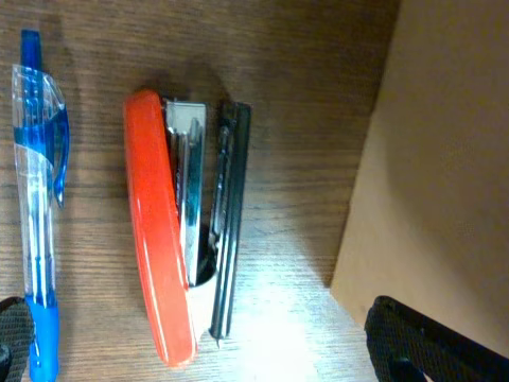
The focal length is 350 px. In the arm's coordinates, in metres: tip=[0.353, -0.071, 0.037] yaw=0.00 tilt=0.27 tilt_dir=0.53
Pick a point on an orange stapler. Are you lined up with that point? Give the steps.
Orange stapler: pixel (165, 255)
Where the gripper would land: (183, 263)
Error right in the picture ~ -0.006 m
Error up in the picture ~ 0.004 m
Picture right, in the arm's axes = (cos(yaw), sin(yaw)) = (cos(0.00), sin(0.00)) = (1.000, 0.000)
Picture up, in the arm's axes = (-sin(yaw), cos(yaw)) = (0.000, 1.000)
Move = error right * picture right + error up * picture up = -0.006 * (1.000, 0.000) + 0.004 * (0.000, 1.000) = (-0.006, 0.004) m
New position = tip + move = (0.353, -0.071) + (-0.006, 0.004) = (0.347, -0.067) m
Distance to move = sqrt((-0.006)**2 + 0.004**2) = 0.007 m
Lined up (within 0.02 m)? 0.007 < 0.02, so yes
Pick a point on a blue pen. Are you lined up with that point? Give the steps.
Blue pen: pixel (37, 244)
Where the gripper would land: (183, 263)
Error right in the picture ~ -0.049 m
Error up in the picture ~ 0.006 m
Picture right, in the arm's axes = (cos(yaw), sin(yaw)) = (cos(0.00), sin(0.00)) = (1.000, 0.000)
Picture up, in the arm's axes = (-sin(yaw), cos(yaw)) = (0.000, 1.000)
Move = error right * picture right + error up * picture up = -0.049 * (1.000, 0.000) + 0.006 * (0.000, 1.000) = (-0.049, 0.006) m
New position = tip + move = (0.353, -0.071) + (-0.049, 0.006) = (0.304, -0.065) m
Distance to move = sqrt((-0.049)**2 + 0.006**2) = 0.049 m
Lined up (within 0.02 m)? 0.049 >= 0.02, so no
